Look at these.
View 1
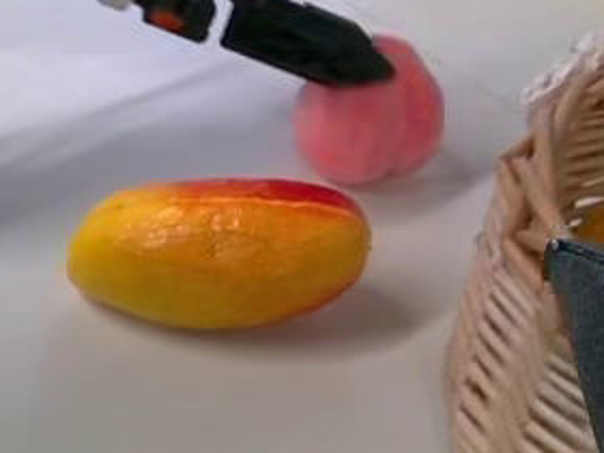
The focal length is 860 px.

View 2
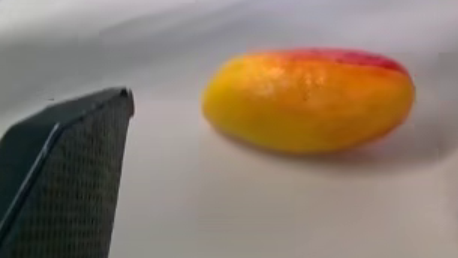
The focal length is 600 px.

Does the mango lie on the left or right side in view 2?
Right

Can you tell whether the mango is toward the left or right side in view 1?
Left

